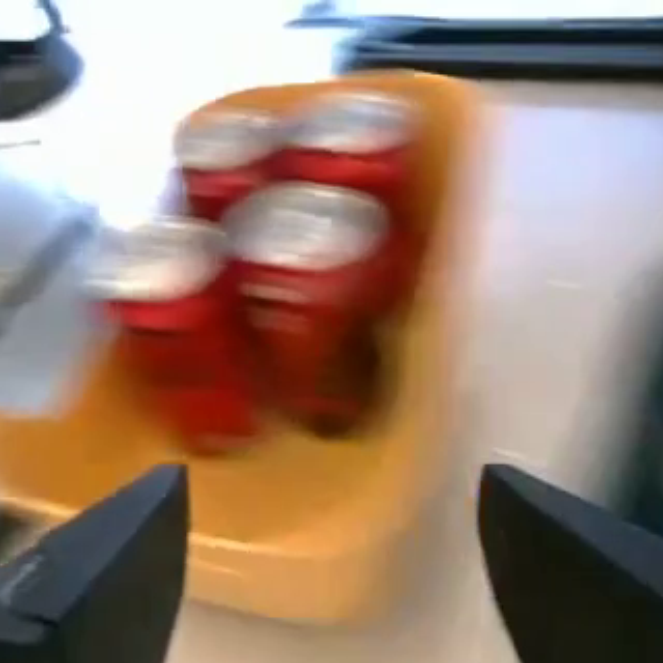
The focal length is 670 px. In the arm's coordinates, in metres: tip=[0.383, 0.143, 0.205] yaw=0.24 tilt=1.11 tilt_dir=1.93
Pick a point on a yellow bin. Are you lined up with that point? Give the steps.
Yellow bin: pixel (270, 550)
Going straight down, the gripper lands: below the image
Offset right in the image: about -0.026 m
Offset up in the image: about 0.039 m
Image right, in the arm's axes = (cos(yaw), sin(yaw)) = (cos(0.24), sin(0.24)) = (0.971, 0.238)
Image up, in the arm's axes = (-sin(yaw), cos(yaw)) = (-0.238, 0.971)
Move = offset right * image right + offset up * image up = -0.026 * (0.971, 0.238) + 0.039 * (-0.238, 0.971) = (-0.035, 0.032) m
Target = tip + move = (0.383, 0.143) + (-0.035, 0.032) = (0.348, 0.175) m
Distance to move = sqrt((-0.035)^2 + 0.032^2) = 0.047 m
Lined up (within 0.02 m)? 0.047 >= 0.02, so no
